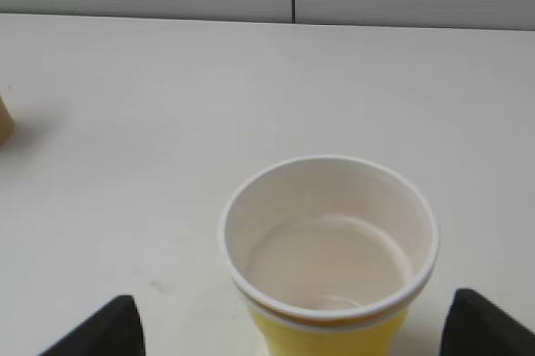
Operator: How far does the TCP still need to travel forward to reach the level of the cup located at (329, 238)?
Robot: Around 83 millimetres to go.
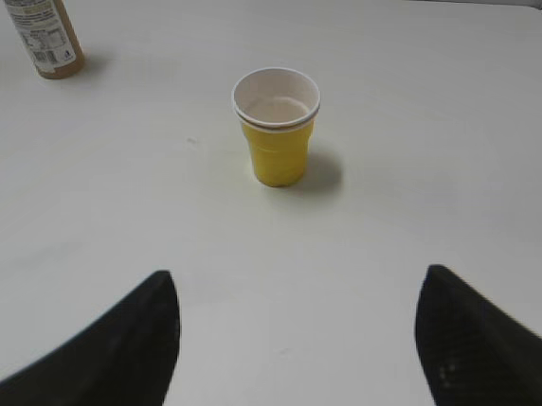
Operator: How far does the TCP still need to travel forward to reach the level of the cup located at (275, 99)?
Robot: Around 304 millimetres to go.
